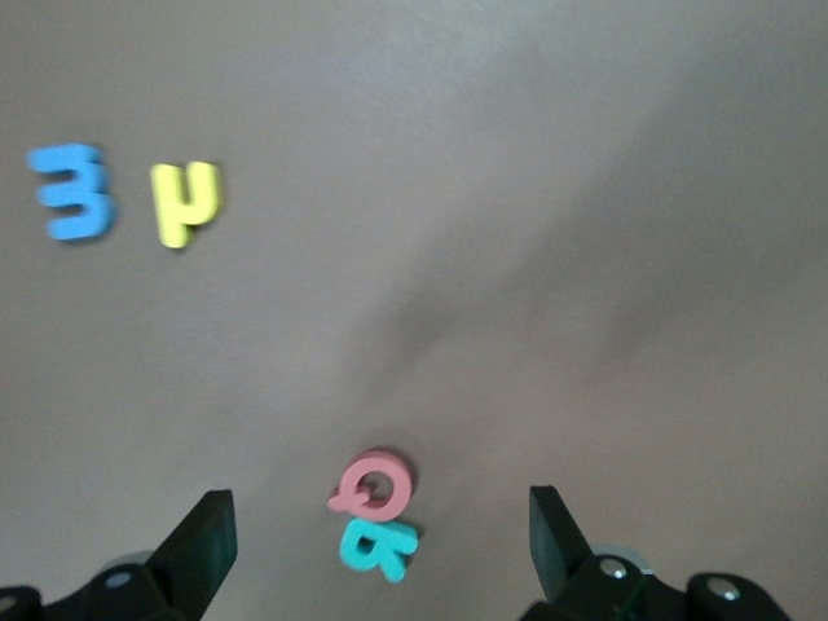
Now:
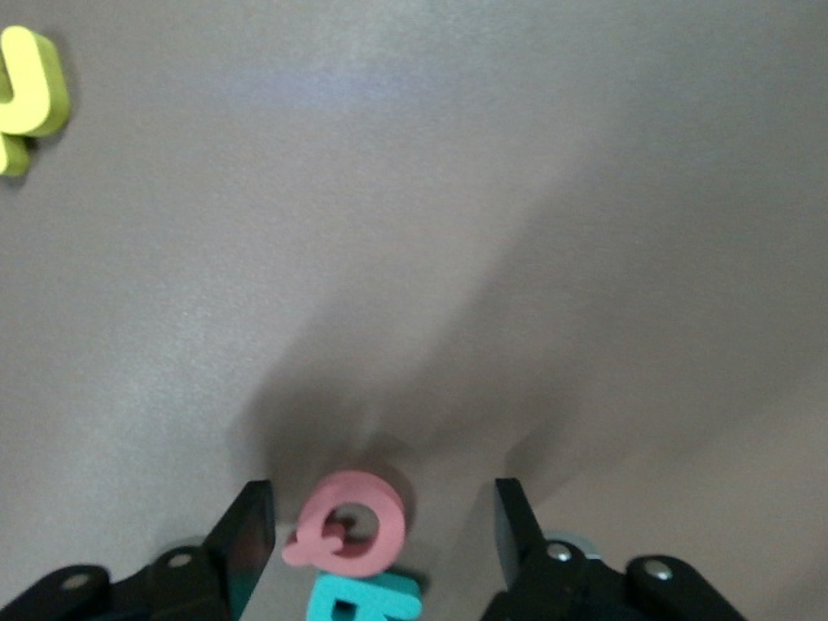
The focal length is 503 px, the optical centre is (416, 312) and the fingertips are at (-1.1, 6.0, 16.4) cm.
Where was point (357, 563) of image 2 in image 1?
[377, 512]
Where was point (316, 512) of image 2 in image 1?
[352, 476]
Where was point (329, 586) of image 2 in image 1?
[357, 526]
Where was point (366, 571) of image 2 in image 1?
[383, 518]
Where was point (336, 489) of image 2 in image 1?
[367, 462]
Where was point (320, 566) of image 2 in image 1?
[352, 512]
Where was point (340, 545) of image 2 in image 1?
[367, 499]
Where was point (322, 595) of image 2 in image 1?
[352, 532]
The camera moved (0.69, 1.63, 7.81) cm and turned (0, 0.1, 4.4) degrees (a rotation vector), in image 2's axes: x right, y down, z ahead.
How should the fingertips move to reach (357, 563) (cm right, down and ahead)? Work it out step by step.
In image 1: (377, 512)
Lens distortion: small
With the camera's turn undone = (377, 512) rotated by (0, -0.1, -4.4) degrees = (392, 514)
Parallax in y = 514 − 563 = -49 px
Pixels from centre = 514 − 312 = 202 px
Depth = (focal length × move down − pixels from centre × move ahead) ÷ parallax = (503 × 1.63 − 202 × 7.81) ÷ (-49) = (819.89 − 1577.62) ÷ (-49) = -757.73 ÷ (-49) = 15.5 cm
Right of the camera = (x − centre x) × depth ÷ focal length = (357 − 416) × 15.5 ÷ 503 = -1.8 cm
Down from the camera = (y − centre y) × depth ÷ focal length = (563 − 312) × 15.5 ÷ 503 = 7.7 cm
From the fingertips = (right, down, depth) − fingertips = (-1.8, 7.7, 15.5) − (-1.1, 6.0, 16.4) = (-0.7, 1.7, -0.9) cm
Between the fingers? maybe
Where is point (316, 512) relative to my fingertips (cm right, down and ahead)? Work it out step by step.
In image 1: (352, 476)
Lens distortion: small
With the camera's turn undone = (352, 476) rotated by (0, -0.1, -4.4) degrees = (364, 480)
Parallax in x = 364 − 316 = 48 px
Pixels from centre = 364 − 416 = -52 px
Depth = (focal length × move right − pixels from centre × move ahead) ÷ parallax = (503 × 0.69 − (-52) × 7.81) ÷ 48 = (347.07 − (-406.12)) ÷ 48 = 753.19 ÷ 48 = 15.7 cm
Right of the camera = (x − centre x) × depth ÷ focal length = (316 − 416) × 15.7 ÷ 503 = -3.1 cm
Down from the camera = (y − centre y) × depth ÷ focal length = (512 − 312) × 15.7 ÷ 503 = 6.2 cm
From the fingertips = (right, down, depth) − fingertips = (-3.1, 6.2, 15.7) − (-1.1, 6.0, 16.4) = (-2.0, 0.2, -0.7) cm
Between the fingers? maybe
